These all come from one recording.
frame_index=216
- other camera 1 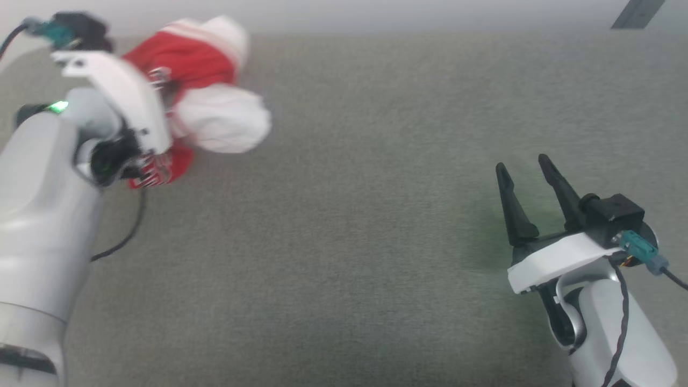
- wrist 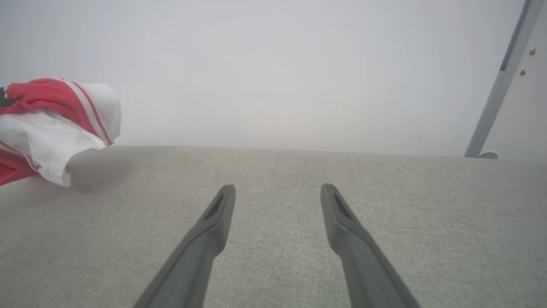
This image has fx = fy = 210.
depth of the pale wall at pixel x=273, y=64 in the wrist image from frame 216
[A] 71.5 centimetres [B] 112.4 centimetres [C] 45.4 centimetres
[C]
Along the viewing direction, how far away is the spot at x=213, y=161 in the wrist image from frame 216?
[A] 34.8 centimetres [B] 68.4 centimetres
[A]
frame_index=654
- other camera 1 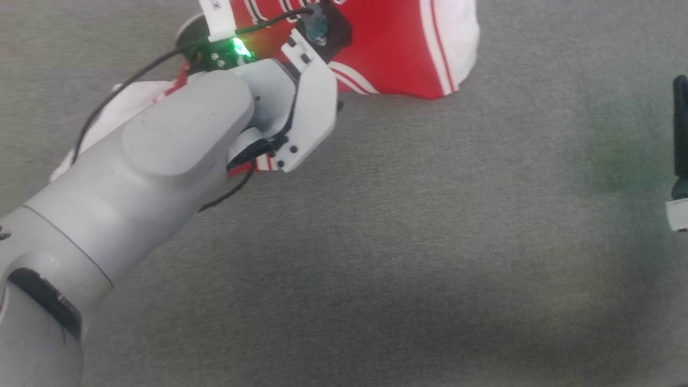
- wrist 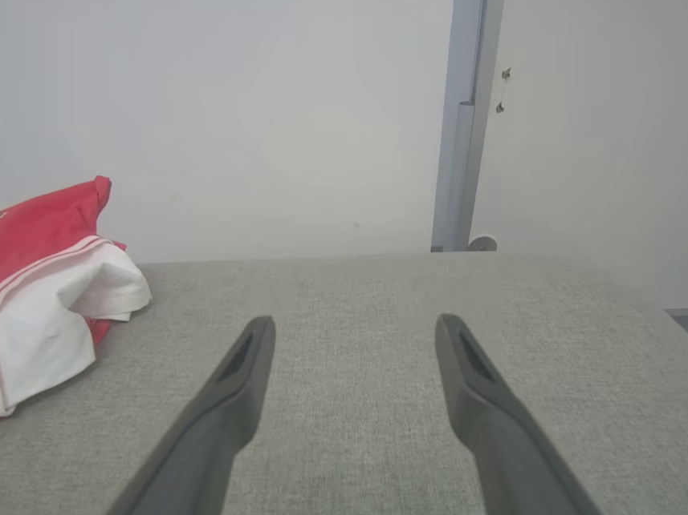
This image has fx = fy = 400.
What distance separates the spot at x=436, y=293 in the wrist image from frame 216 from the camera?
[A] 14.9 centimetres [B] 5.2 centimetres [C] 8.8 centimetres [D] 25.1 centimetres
[A]
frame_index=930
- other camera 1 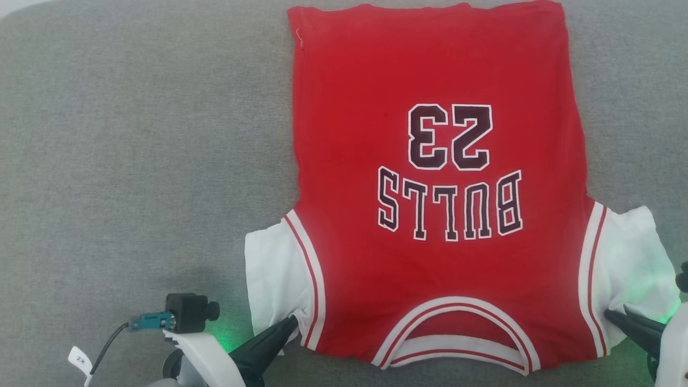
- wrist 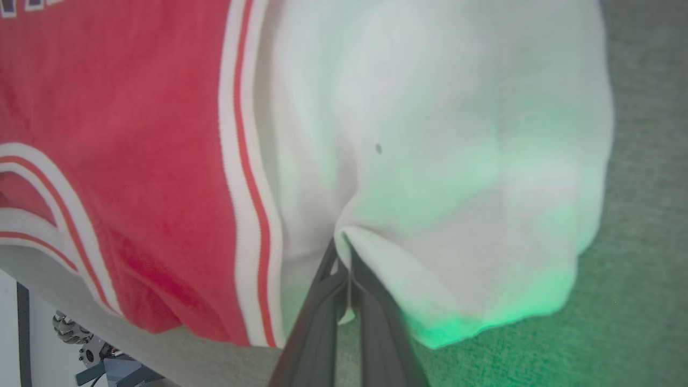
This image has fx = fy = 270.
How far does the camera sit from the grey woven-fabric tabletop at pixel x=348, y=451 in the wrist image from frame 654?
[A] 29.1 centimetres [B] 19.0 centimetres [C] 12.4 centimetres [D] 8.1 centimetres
[B]
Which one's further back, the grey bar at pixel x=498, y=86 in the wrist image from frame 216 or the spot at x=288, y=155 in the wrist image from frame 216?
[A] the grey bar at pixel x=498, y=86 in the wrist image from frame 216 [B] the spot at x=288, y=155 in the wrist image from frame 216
[A]
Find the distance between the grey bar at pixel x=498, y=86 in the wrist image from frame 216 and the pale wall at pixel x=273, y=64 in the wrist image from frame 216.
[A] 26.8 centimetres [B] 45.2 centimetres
[B]
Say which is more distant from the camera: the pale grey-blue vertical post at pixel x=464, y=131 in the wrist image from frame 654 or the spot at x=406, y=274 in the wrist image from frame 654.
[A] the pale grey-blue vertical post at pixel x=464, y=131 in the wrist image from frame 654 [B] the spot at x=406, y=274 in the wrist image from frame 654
[A]
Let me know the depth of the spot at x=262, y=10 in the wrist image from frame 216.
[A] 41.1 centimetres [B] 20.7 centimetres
[A]
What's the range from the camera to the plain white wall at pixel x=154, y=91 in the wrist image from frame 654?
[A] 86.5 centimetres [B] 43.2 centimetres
[B]
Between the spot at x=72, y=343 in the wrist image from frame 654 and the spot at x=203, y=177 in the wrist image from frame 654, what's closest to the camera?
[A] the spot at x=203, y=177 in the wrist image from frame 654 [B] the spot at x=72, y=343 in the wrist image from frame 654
[B]
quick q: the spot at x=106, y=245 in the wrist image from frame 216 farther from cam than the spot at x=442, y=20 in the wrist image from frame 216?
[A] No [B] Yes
[A]
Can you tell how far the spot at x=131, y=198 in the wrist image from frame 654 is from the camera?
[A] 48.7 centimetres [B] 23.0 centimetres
[A]
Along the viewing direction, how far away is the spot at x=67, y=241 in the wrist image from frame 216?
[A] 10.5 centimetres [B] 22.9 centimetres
[B]
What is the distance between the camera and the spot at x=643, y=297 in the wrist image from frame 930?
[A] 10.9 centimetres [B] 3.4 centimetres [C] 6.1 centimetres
[C]
